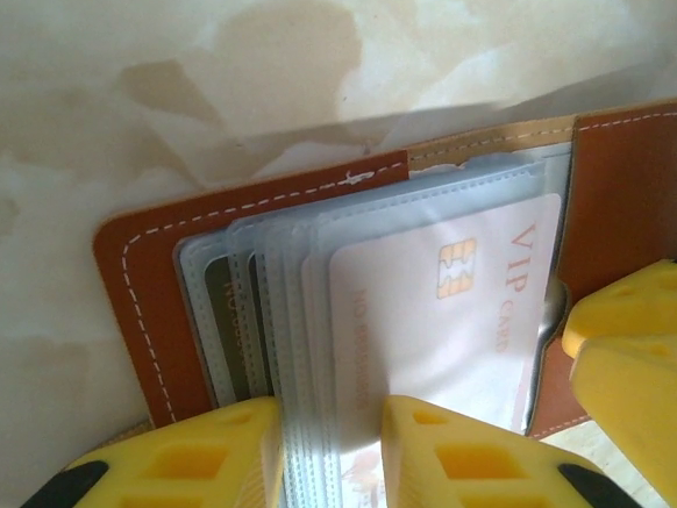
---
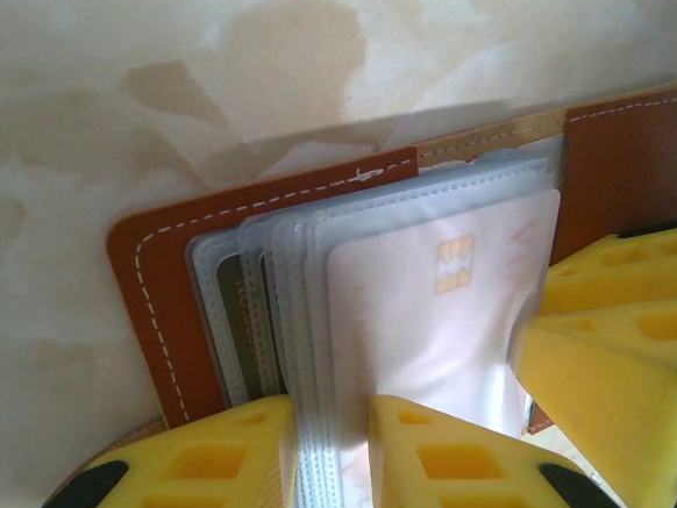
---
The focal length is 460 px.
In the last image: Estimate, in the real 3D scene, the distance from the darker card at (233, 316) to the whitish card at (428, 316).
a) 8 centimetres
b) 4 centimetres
b) 4 centimetres

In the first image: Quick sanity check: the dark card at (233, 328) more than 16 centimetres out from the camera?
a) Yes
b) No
b) No

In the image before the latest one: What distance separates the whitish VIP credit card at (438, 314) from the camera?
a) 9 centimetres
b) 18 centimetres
a) 9 centimetres

